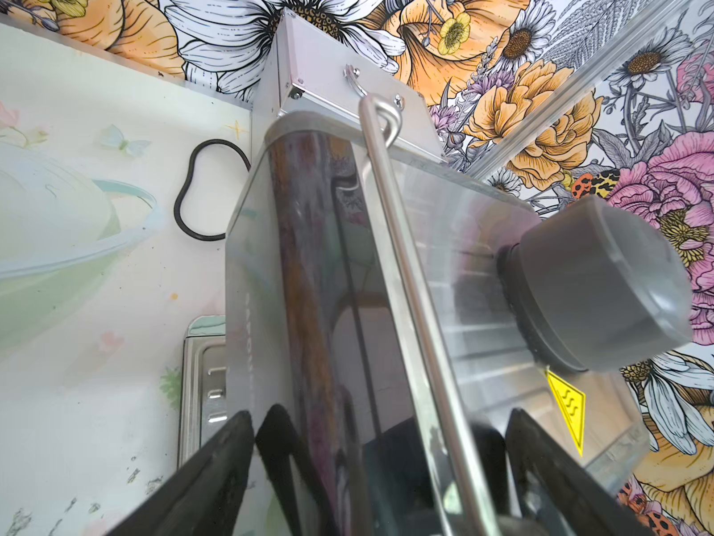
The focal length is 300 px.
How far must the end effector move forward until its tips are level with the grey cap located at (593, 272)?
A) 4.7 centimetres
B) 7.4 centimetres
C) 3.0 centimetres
A
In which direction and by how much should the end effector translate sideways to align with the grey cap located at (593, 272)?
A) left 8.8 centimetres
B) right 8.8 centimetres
B
